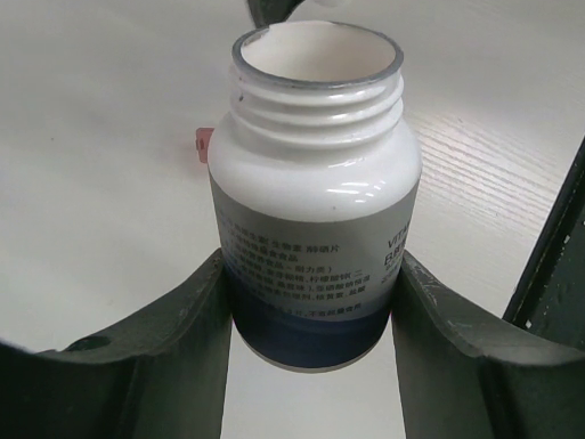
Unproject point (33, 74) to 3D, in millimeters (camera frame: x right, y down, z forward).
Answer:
(-230, -129, 407)

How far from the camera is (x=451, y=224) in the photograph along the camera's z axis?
0.36 meters

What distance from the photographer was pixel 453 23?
378 mm

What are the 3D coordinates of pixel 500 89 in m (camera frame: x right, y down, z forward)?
(0.180, -0.113, 0.369)

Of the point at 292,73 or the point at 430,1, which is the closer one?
the point at 292,73

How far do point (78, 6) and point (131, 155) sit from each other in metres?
0.15

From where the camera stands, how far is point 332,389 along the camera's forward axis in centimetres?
36.0

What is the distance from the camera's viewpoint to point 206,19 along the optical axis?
398 mm

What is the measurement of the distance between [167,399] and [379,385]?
1.011ft

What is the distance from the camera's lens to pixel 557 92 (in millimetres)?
365

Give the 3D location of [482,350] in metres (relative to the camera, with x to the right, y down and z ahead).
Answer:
(0.030, 0.021, 0.068)

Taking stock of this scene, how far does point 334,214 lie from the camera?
92 mm

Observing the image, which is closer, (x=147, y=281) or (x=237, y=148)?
(x=237, y=148)

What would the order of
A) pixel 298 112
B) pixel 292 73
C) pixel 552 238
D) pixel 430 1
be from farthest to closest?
1. pixel 430 1
2. pixel 552 238
3. pixel 292 73
4. pixel 298 112

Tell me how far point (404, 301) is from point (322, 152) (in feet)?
0.17

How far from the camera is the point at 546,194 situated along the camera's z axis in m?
0.36

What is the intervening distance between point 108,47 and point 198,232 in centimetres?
18.7

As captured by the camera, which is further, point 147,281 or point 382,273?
point 147,281

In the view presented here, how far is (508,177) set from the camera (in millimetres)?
362

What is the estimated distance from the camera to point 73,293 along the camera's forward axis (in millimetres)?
385

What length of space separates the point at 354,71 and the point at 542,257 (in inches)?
12.65

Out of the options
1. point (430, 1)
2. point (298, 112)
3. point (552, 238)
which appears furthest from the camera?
point (430, 1)

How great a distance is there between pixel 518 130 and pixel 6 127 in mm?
446
